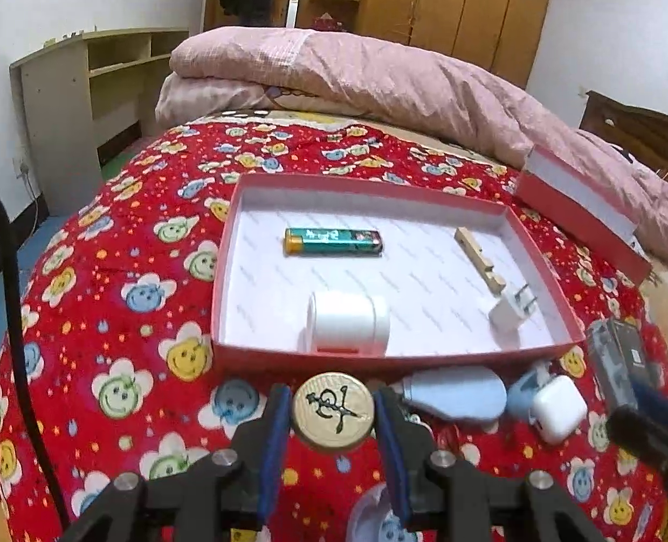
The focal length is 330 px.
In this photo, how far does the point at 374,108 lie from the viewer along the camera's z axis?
68.6 cm

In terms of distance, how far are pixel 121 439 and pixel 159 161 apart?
35.5cm

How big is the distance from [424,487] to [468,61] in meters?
3.164

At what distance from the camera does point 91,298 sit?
0.193 metres

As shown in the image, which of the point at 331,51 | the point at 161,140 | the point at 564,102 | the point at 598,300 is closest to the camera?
the point at 598,300

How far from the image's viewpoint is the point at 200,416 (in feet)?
0.526

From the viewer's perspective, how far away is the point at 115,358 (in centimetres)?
17.0

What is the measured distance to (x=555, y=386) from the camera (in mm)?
195

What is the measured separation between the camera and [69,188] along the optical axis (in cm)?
101.4

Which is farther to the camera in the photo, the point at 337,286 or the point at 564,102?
the point at 564,102

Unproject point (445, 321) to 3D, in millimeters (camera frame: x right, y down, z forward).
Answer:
(84, 37, 237)

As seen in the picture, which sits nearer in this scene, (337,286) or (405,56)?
(337,286)

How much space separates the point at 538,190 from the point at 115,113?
6.589 feet

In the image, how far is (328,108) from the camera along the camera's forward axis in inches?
27.15

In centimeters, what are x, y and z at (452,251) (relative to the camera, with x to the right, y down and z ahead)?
(11.1, -2.0, 29.6)

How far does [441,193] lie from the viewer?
1.017ft

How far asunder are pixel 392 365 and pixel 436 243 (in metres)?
0.155

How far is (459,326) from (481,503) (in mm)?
191

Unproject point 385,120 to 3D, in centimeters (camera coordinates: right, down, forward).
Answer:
(12.0, -35.5, 71.1)

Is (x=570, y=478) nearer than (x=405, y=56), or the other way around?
(x=570, y=478)

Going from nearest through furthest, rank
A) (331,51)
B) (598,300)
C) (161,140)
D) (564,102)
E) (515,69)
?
(598,300), (161,140), (331,51), (564,102), (515,69)

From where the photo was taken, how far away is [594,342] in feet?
0.374

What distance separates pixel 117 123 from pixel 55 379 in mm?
1971
